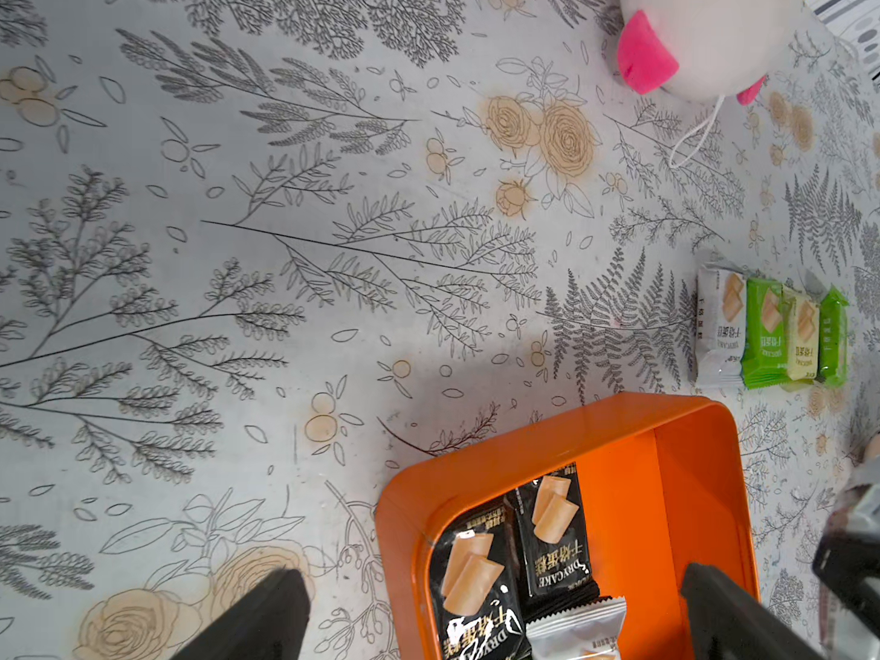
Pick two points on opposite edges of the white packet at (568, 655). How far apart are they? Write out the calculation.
Actual size ≈ 4.4 cm
Opposite edges: (532, 655), (619, 655)
Size in pixels = 619 − 532 = 87 px
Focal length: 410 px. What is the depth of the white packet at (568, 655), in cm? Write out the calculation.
Distance from the camera = focal length × actual size / size in pixels = 410 × 4.4 / 87 = 20.7 cm
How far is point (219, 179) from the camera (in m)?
0.16
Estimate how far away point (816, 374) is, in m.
0.36
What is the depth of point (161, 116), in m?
0.15
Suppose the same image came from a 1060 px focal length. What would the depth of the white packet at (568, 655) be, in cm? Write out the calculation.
Distance from the camera = focal length × actual size / size in pixels = 1060 × 4.4 / 87 = 53.6 cm
